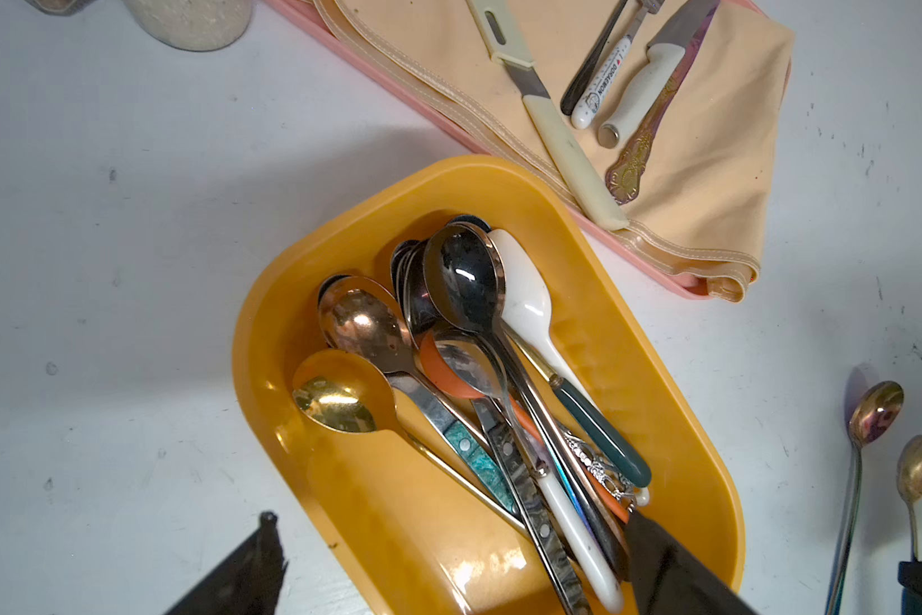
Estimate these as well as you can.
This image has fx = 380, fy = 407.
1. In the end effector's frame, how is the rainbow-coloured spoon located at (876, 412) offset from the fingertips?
34.9 centimeters right; 11.2 centimeters down; 18.3 centimeters forward
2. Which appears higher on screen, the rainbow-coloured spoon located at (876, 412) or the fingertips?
the rainbow-coloured spoon located at (876, 412)
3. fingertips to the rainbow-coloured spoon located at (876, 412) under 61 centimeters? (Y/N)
Y
